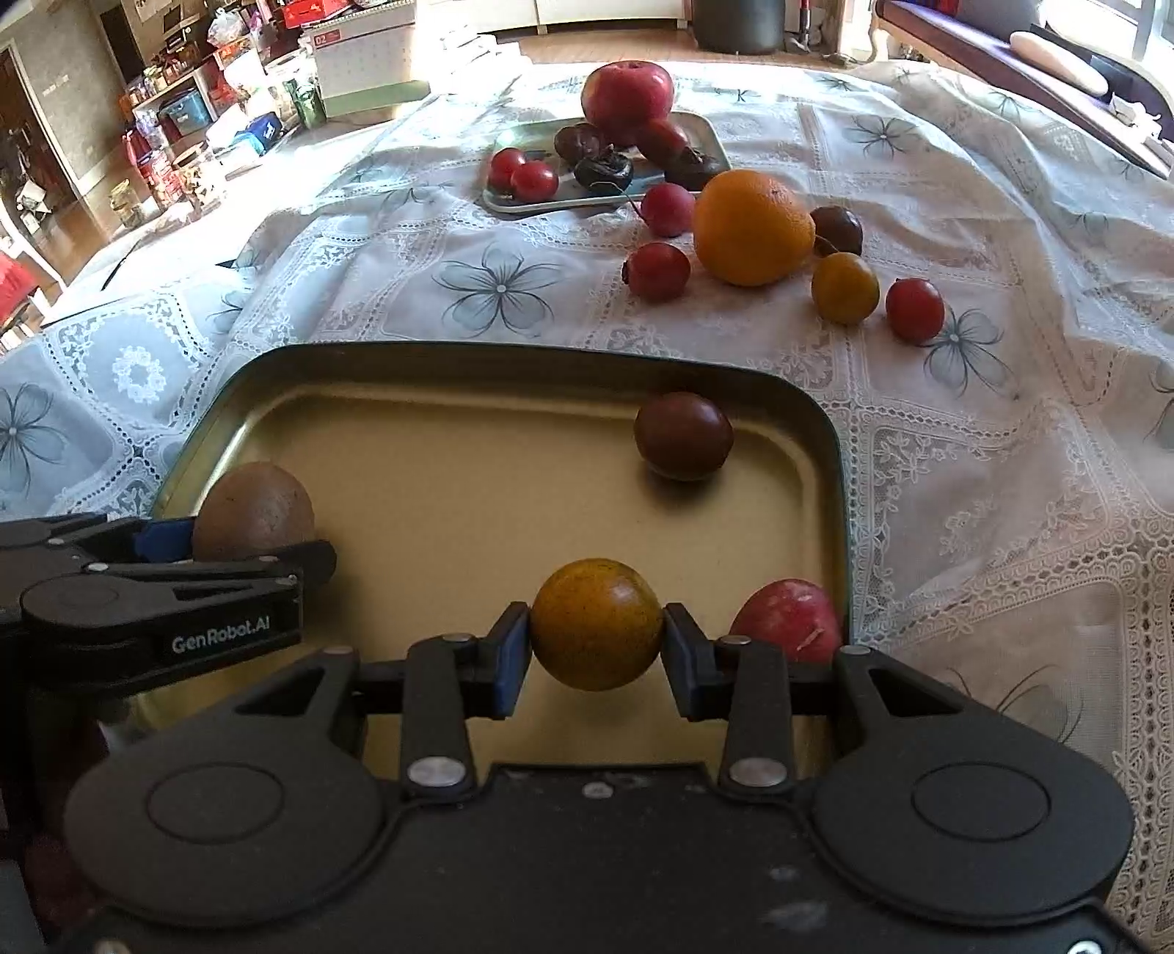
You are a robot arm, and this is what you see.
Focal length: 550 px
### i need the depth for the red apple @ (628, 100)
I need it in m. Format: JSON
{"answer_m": 0.345}

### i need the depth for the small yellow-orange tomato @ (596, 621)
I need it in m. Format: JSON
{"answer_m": 0.120}

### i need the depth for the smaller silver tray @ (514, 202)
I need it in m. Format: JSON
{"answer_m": 0.354}

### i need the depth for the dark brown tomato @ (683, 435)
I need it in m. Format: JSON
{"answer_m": 0.212}

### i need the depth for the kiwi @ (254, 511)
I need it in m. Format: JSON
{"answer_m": 0.184}

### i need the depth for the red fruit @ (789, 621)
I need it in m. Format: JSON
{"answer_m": 0.162}

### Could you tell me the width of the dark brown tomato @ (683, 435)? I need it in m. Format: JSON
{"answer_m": 0.040}

